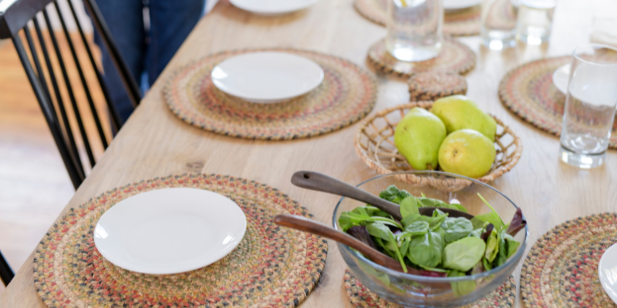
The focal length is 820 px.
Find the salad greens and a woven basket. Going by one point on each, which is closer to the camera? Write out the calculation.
Salad greens: at (436, 237), depth ≈ 96.6 cm
Woven basket: at (392, 161), depth ≈ 129.0 cm
Compare the depths: 96.6 < 129.0
Closer to the camera: salad greens
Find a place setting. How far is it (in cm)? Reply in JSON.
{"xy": [271, 93], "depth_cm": 146.5}
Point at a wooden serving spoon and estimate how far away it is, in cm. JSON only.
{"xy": [359, 194], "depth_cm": 104.7}
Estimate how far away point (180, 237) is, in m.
1.113
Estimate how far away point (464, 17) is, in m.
1.835
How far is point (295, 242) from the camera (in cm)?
111.0
